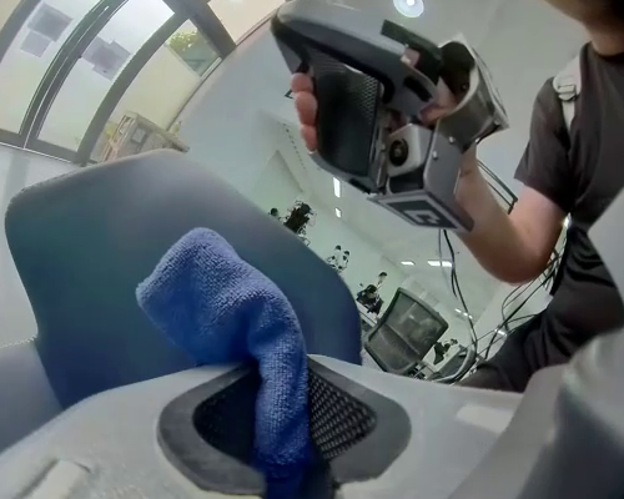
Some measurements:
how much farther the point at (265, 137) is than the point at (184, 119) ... 158 cm
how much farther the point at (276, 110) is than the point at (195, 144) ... 57 cm
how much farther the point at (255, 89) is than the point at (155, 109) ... 89 cm
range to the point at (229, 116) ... 261 cm
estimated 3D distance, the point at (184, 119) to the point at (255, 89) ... 136 cm
